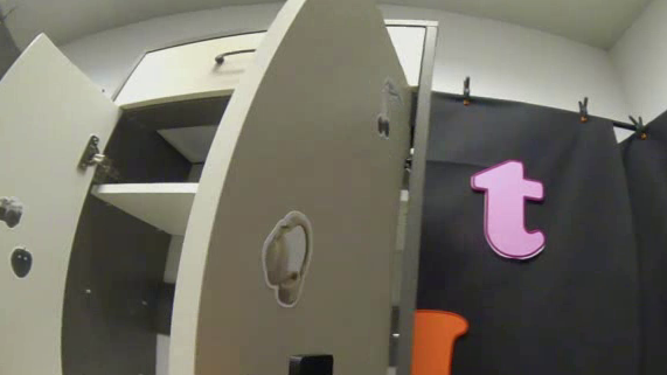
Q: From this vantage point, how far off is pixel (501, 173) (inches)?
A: Somewhere near 34.7 inches.
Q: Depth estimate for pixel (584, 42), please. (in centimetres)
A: I'd say 166.8 centimetres.
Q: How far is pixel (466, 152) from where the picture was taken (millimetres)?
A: Around 942 millimetres.
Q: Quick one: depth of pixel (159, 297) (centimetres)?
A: 71.1 centimetres from the camera.
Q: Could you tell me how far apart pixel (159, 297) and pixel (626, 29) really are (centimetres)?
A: My estimate is 239.7 centimetres.
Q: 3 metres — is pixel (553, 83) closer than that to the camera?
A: Yes.
